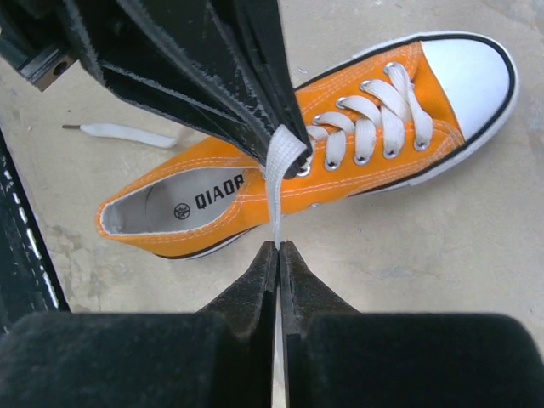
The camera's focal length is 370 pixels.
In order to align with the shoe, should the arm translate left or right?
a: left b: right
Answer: b
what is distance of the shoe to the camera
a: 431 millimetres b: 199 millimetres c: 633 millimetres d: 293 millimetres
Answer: b
